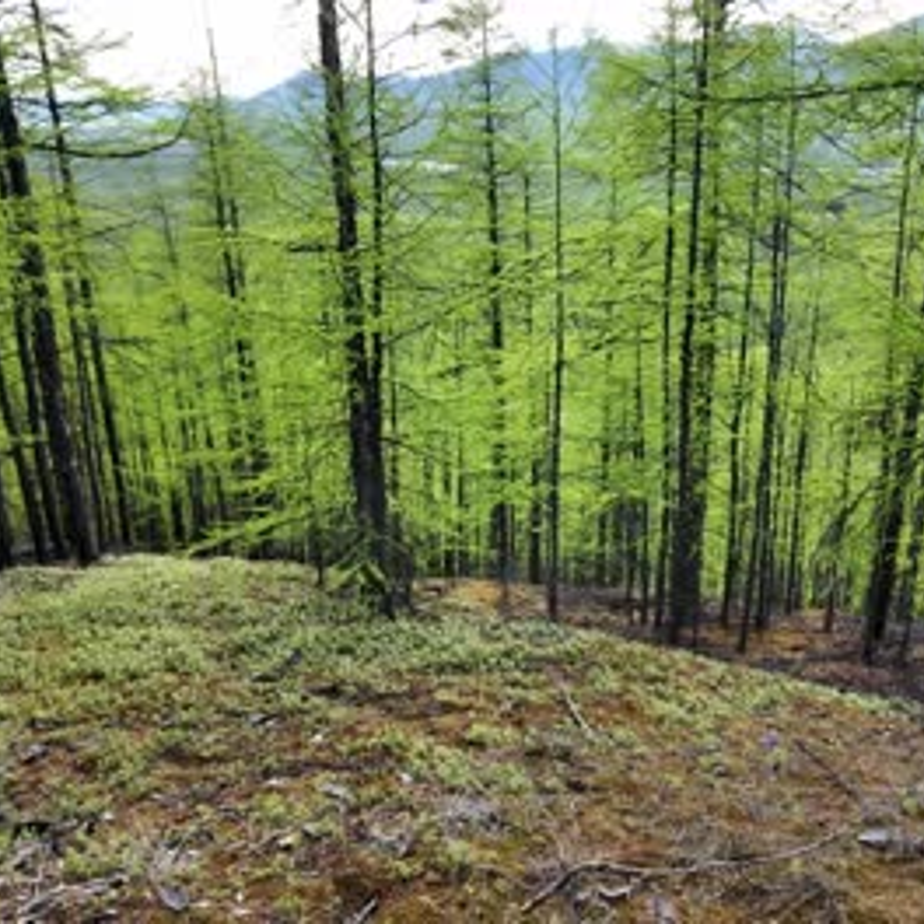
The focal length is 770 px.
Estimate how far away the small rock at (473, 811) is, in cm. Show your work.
Opposite edges: (439, 810), (500, 814)
Actual size ≈ 35.7 cm
Apparent size = √((500 − 439)² + (814 − 810)²) = 61 px
Depth = focal length × actual size / apparent size = 770 × 35.7 / 61 = 450.6 cm
